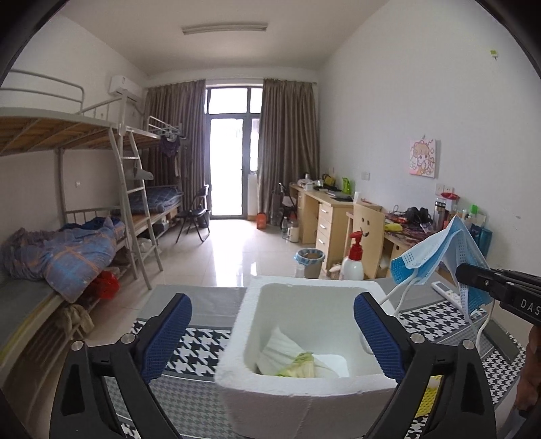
The distance from the camera to the white foam box at pixel (304, 337) is 0.3 m.
Along the camera's viewing axis, the spot at pixel (272, 158) is 3.6 m out.
distance from the white foam box at pixel (304, 337) to the spot at pixel (191, 338) is roughly 0.2 m
Seen from the camera, the spot at pixel (223, 93) lies at a depth of 3.3 m.
